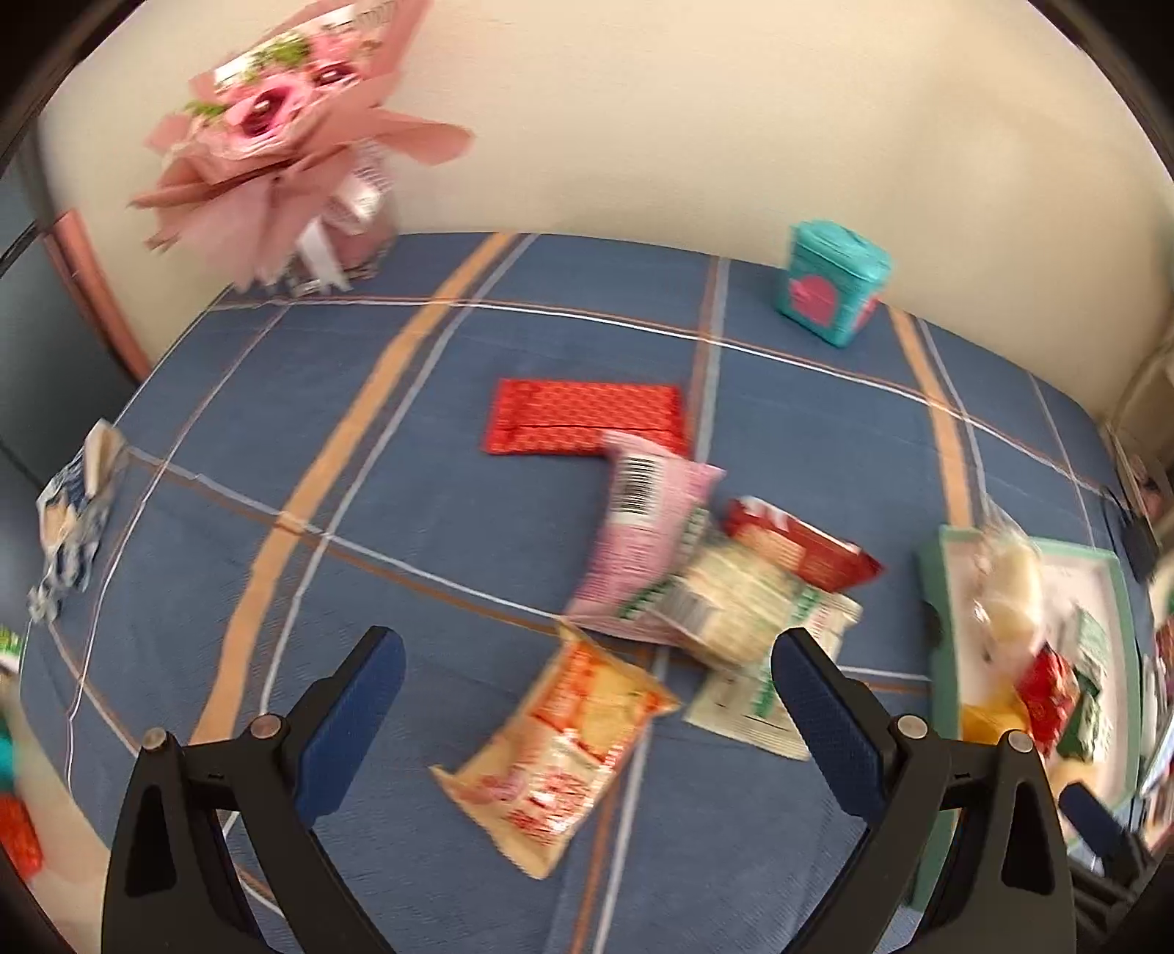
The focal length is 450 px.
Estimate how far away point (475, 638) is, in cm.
21.0
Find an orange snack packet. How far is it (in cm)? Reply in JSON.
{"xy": [562, 742], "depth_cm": 15.4}
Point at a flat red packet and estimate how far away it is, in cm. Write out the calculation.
Location: (588, 417)
Opposite edges: (489, 417), (685, 418)
Size in pixels = sqrt((685 - 489)**2 + (418 - 417)**2) = 196 px
Real size ~ 12.2 cm
Depth = focal length * real size / size in pixels = 450 * 12.2 / 196 = 28.0 cm
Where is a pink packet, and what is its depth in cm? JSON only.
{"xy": [643, 544], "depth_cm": 20.0}
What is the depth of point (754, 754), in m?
0.178
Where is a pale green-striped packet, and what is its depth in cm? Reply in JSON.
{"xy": [734, 599], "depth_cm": 17.6}
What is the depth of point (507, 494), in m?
0.252
